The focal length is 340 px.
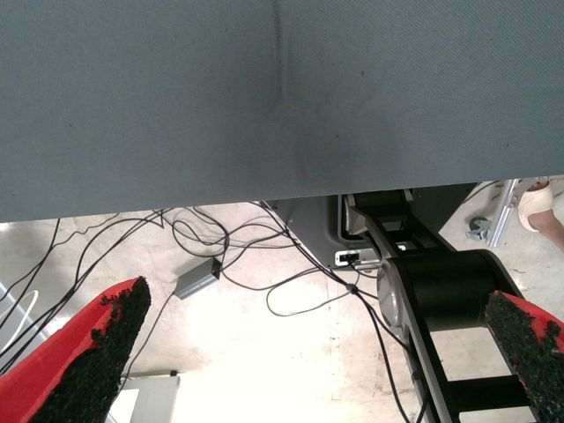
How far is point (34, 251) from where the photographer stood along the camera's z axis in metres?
1.292

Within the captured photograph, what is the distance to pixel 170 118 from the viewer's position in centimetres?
19.6

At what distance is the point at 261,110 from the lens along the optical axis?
0.647 feet

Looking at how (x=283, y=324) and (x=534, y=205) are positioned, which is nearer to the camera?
(x=534, y=205)

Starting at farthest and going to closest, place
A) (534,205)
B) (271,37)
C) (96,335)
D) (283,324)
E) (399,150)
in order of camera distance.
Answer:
(283,324)
(534,205)
(399,150)
(271,37)
(96,335)

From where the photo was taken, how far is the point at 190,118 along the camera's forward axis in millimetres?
197

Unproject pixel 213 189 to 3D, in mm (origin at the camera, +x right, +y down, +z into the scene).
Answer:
(-49, -16, 225)

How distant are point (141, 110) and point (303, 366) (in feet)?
6.057

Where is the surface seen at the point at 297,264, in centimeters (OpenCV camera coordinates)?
(3.8, 20.3, 140.2)

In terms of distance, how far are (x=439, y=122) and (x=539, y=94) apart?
59 millimetres

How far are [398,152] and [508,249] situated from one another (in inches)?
57.26

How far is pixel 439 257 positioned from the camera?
0.535 metres

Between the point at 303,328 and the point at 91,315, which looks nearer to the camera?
the point at 91,315

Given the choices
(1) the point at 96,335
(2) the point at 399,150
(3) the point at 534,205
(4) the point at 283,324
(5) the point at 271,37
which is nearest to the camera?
(1) the point at 96,335

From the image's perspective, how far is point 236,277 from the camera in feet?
4.684

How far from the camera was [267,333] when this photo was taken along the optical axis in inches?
64.87

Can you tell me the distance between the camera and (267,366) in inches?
70.97

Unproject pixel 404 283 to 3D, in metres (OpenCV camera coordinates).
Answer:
(0.169, 0.099, 0.495)

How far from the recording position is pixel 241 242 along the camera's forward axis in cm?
133.3

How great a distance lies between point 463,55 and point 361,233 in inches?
27.69

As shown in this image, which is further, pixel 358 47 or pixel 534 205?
pixel 534 205

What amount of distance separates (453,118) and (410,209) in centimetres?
63.3

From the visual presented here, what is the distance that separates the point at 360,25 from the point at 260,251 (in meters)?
1.215
